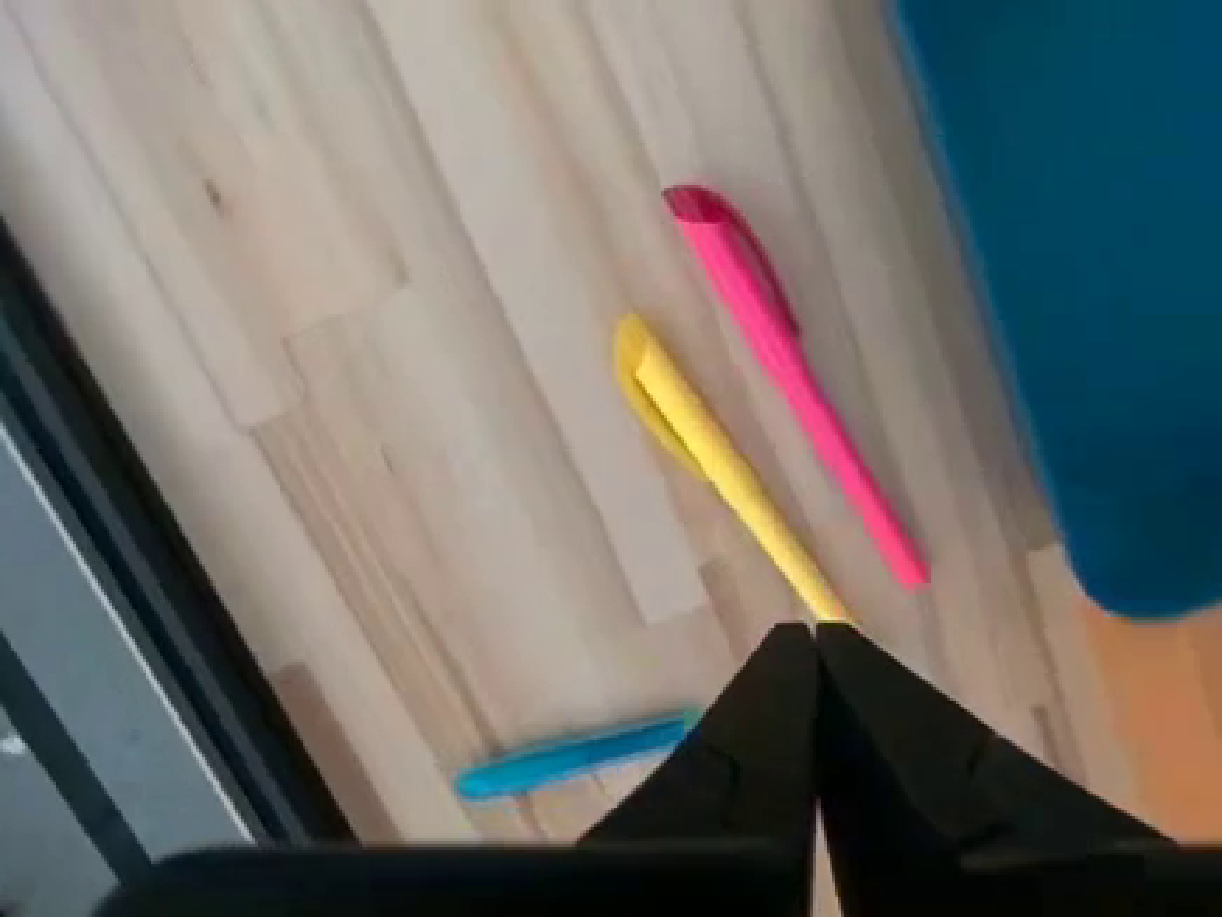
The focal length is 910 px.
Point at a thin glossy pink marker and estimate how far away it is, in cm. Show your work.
Position in the image: (713, 225)
Opposite edges: (691, 185), (918, 585)
Apparent span = sqrt((918 - 691)^2 + (585 - 185)^2) = 460 px
Real span: about 13.5 cm
Distance = focal length * real span / apparent span = 910 * 13.5 / 460 = 26.7 cm
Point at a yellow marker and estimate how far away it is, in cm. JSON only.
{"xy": [662, 396], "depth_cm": 26.5}
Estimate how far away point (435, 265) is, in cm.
26.4
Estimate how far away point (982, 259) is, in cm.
23.2
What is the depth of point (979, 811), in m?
0.06
